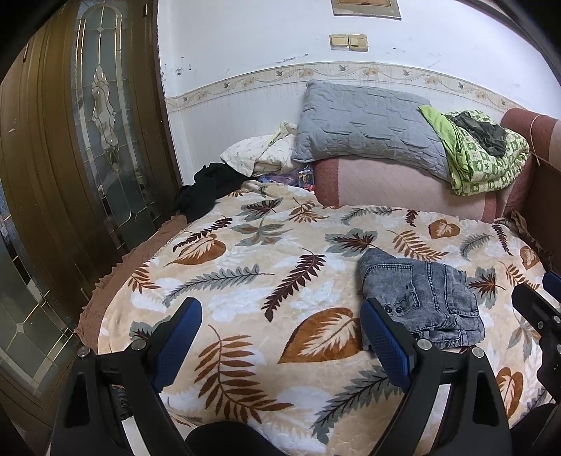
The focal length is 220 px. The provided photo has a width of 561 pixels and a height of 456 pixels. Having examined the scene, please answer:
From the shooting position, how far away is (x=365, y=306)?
0.353 ft

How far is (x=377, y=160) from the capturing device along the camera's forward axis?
68.4cm

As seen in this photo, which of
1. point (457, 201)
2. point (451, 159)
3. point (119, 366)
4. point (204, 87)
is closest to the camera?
point (119, 366)

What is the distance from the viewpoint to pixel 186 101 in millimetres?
1017

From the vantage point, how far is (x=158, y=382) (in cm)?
5.9

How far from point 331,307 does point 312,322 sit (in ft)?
0.167

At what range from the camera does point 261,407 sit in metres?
0.237

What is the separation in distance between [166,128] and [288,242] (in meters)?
1.068

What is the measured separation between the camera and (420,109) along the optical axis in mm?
582

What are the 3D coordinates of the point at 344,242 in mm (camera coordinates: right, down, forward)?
(175, 3, 559)

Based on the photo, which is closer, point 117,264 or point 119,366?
point 119,366

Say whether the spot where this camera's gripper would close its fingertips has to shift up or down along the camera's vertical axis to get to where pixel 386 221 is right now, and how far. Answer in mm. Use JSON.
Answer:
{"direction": "up", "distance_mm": 96}

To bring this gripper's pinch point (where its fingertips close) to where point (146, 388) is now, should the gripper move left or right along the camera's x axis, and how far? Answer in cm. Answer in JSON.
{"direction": "left", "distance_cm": 4.4}

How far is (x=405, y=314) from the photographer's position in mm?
297

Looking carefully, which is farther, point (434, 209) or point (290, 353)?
point (434, 209)

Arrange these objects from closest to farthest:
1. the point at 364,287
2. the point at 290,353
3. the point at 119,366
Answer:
the point at 119,366
the point at 290,353
the point at 364,287

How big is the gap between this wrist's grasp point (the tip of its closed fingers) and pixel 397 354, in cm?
7.9

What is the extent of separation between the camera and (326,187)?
0.774 meters

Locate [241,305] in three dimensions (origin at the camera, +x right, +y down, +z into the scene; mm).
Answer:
(-74, 124, 399)

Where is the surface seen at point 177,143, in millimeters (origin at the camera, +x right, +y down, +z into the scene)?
(-633, -602, 1128)

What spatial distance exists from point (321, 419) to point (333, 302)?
0.737ft

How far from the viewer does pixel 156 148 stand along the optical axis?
40.15 inches

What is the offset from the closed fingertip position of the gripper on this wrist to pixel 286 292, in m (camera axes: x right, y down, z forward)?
(0.014, 0.067, 0.294)

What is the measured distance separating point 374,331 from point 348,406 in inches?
9.03

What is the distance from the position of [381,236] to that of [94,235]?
1.181 m

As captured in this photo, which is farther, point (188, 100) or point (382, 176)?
point (188, 100)

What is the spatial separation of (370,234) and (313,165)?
0.367 m
